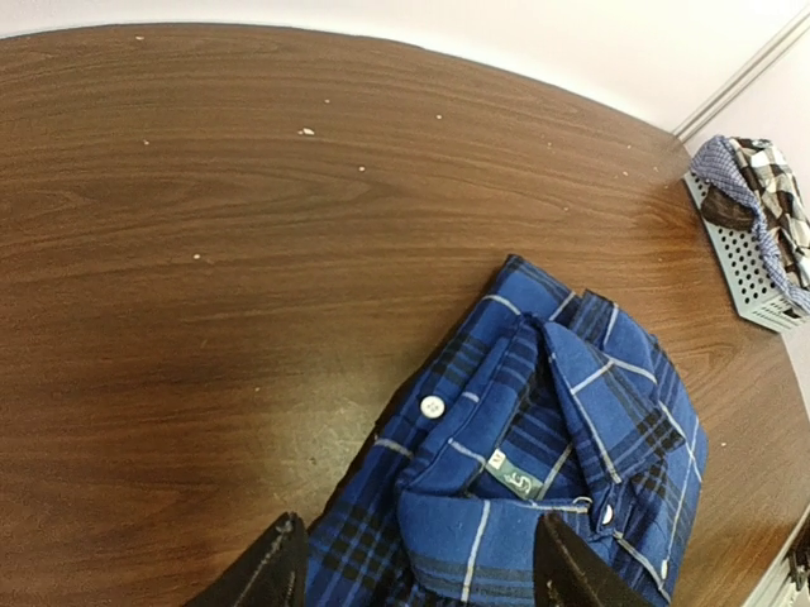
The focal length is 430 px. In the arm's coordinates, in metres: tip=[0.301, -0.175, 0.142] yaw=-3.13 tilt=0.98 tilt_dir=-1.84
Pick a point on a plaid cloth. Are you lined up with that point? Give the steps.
Plaid cloth: pixel (549, 380)
Where the gripper would land, going straight down: (332, 530)
Offset right in the image ~ 0.121 m
Offset up in the image ~ 0.087 m
Image right, in the arm's axes = (cos(yaw), sin(yaw)) = (cos(-3.13), sin(-3.13)) = (-1.000, -0.012)
Image up, in the arm's axes = (-sin(yaw), cos(yaw)) = (0.012, -1.000)
Move = offset right * image right + offset up * image up = 0.121 * (-1.000, -0.012) + 0.087 * (0.012, -1.000) = (-0.120, -0.088) m
Target = tip + move = (0.301, -0.175) + (-0.120, -0.088) = (0.181, -0.263) m
Distance to move = sqrt((-0.120)**2 + (-0.088)**2) = 0.149 m
Lined up (within 0.02 m)? 0.149 >= 0.02, so no
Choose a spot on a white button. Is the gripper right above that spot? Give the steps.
White button: pixel (432, 405)
Where the gripper would land, going straight down: (332, 530)
Offset right in the image ~ 0.049 m
Offset up in the image ~ 0.067 m
Image right, in the arm's axes = (cos(yaw), sin(yaw)) = (cos(-3.13), sin(-3.13)) = (-1.000, -0.012)
Image up, in the arm's axes = (-sin(yaw), cos(yaw)) = (0.012, -1.000)
Move = offset right * image right + offset up * image up = 0.049 * (-1.000, -0.012) + 0.067 * (0.012, -1.000) = (-0.048, -0.068) m
Target = tip + move = (0.301, -0.175) + (-0.048, -0.068) = (0.253, -0.243) m
Distance to move = sqrt((-0.048)**2 + (-0.068)**2) = 0.083 m
Lined up (within 0.02 m)? 0.083 >= 0.02, so no
